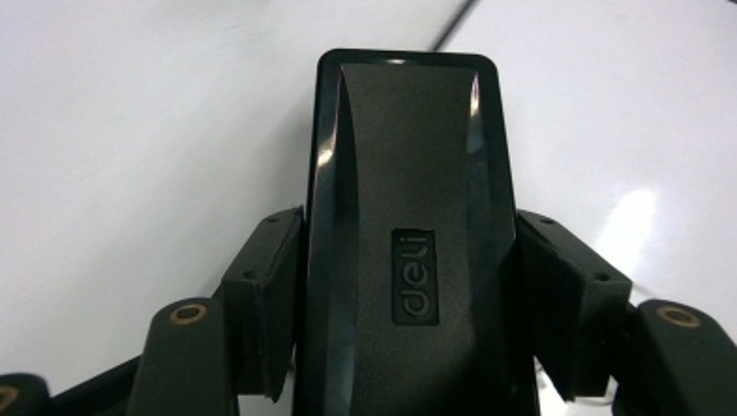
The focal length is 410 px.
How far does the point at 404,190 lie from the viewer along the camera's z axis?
0.08 meters

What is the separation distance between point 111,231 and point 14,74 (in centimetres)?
7.8

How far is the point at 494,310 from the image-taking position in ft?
0.24

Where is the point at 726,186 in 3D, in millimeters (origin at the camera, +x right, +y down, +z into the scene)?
(118, -7, 132)

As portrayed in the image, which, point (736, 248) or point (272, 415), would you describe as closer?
point (272, 415)

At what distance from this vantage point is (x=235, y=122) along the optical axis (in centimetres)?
14.3

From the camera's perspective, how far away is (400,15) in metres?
0.16

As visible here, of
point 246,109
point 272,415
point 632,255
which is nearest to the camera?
point 272,415

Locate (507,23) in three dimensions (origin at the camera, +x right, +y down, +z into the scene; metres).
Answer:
(0.053, -0.071, 0.156)

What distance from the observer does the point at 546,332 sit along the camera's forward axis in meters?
0.07

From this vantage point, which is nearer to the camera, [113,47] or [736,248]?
[736,248]

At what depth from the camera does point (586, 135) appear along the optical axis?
0.454 ft

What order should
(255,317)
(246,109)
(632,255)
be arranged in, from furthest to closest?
(246,109), (632,255), (255,317)

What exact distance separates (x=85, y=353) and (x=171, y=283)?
2.9cm

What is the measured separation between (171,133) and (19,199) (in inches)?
2.02

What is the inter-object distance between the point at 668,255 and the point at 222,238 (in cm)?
13.8

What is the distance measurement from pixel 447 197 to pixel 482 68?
35 millimetres

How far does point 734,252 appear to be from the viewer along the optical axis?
124 millimetres

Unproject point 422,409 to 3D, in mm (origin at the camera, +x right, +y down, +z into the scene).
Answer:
(9, 34, 68)

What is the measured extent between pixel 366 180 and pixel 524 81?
9.3cm

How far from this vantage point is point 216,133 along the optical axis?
141 mm

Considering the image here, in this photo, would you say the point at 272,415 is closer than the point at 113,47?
Yes

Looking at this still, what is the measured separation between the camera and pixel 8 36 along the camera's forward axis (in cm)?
15.5
